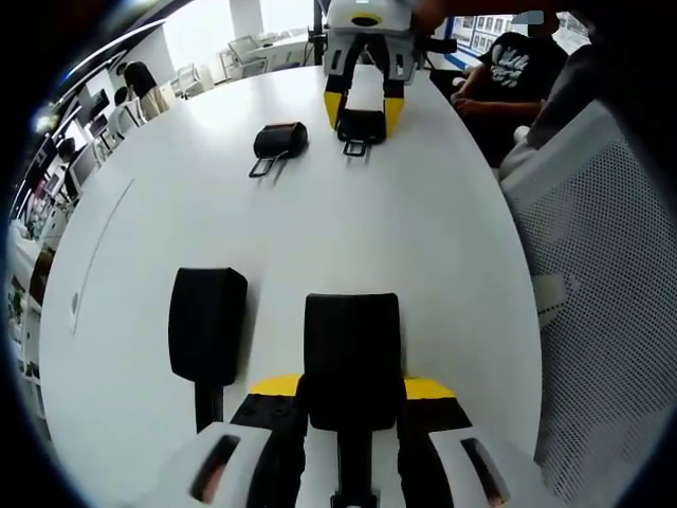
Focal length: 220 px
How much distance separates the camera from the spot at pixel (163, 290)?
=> It's 0.15m away.
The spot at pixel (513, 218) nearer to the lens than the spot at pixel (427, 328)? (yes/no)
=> no
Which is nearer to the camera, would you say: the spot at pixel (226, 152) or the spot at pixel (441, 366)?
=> The spot at pixel (441, 366) sits closer.
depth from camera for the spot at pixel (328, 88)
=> Looks like 0.19m.
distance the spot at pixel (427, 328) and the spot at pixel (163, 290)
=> It comes to 0.21m.
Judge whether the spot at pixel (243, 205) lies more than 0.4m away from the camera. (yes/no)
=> no
